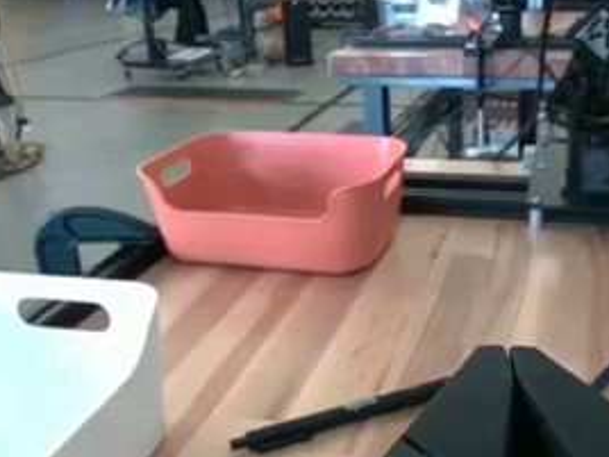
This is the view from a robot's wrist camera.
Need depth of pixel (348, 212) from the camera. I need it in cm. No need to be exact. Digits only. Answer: 57
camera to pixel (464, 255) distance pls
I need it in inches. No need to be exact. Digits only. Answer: 24
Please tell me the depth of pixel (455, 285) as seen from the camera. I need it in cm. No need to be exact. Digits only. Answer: 56
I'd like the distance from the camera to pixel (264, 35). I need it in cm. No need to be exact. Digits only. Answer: 555
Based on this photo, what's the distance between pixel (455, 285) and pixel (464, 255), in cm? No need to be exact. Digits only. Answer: 6
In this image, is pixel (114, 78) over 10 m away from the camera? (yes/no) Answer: No.
